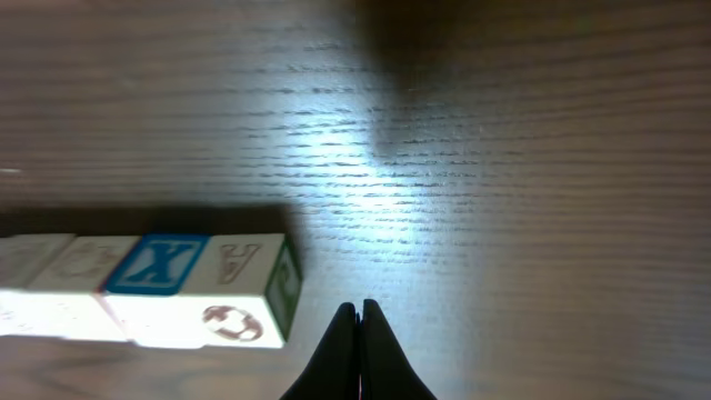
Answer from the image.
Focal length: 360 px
**Question:** How far away from the viewer does pixel (216, 169) sit (inches)? Roughly is fine.
**Answer:** 5 inches.

**Question:** how far pixel (402, 82) from pixel (216, 169)
Answer in inches. Roughly is fine.
**Answer:** 3 inches

**Question:** I need to know if pixel (180, 72) is closer than 2.4 inches to the camera. Yes or no?
**Answer:** No.

**Question:** Need the closer of pixel (206, 168) and pixel (402, 82) to the camera.
**Answer:** I'd say pixel (402, 82).

**Question:** Is pixel (164, 90) or pixel (632, 18) the nearer one?
**Answer:** Pixel (632, 18) sits closer.

